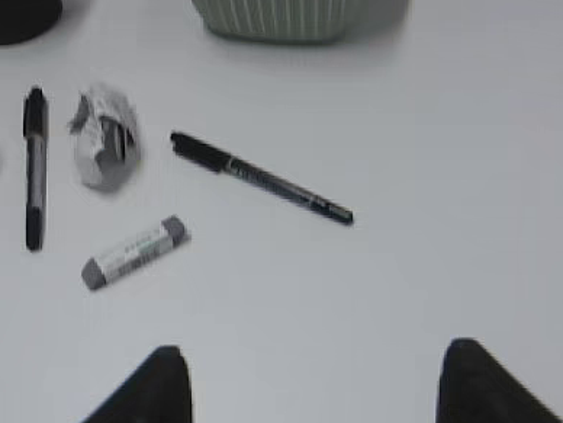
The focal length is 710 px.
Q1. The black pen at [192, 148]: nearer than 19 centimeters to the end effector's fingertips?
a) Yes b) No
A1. b

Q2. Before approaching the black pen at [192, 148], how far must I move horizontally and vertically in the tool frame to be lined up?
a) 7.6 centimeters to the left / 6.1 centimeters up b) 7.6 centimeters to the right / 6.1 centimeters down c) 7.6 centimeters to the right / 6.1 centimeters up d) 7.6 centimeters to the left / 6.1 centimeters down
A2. d

